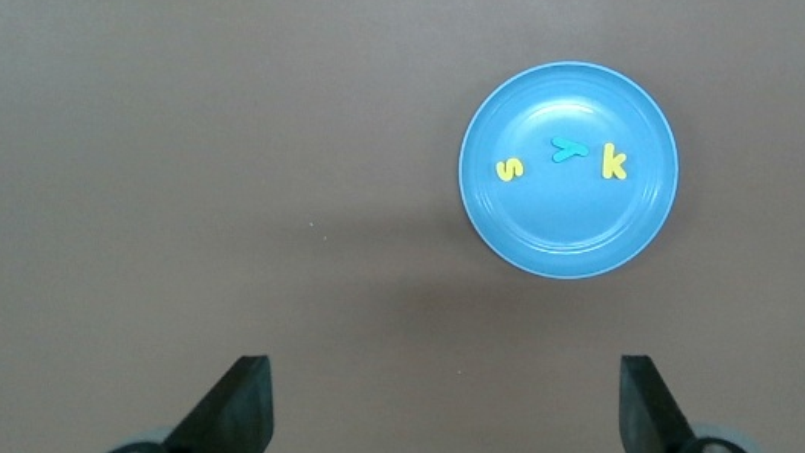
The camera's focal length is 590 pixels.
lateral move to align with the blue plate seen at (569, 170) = Right by 88 mm
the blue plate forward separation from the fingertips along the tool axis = 388 mm
